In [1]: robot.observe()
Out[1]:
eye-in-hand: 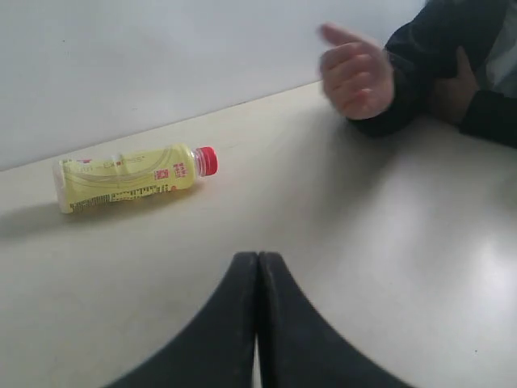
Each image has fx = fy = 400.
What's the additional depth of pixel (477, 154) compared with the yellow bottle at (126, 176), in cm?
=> 21.3cm
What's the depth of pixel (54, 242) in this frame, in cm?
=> 44.4cm
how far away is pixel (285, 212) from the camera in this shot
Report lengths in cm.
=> 51.4cm
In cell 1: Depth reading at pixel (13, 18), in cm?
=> 50.2cm
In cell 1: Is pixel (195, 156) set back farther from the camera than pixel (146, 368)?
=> Yes
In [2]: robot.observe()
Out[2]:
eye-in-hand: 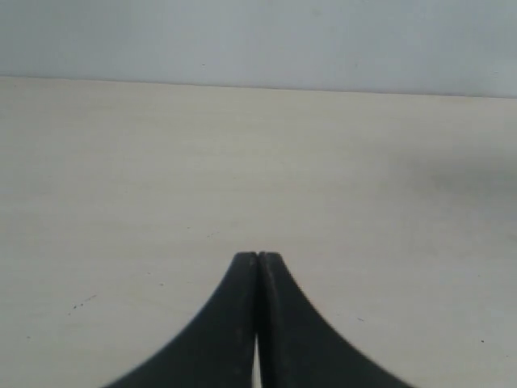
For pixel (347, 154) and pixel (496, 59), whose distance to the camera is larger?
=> Pixel (496, 59)
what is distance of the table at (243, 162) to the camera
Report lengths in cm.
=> 48.0cm
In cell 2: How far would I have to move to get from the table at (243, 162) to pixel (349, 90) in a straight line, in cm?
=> 29.2cm
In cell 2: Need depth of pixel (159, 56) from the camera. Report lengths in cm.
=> 62.6cm
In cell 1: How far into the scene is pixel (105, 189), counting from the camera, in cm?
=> 47.4cm
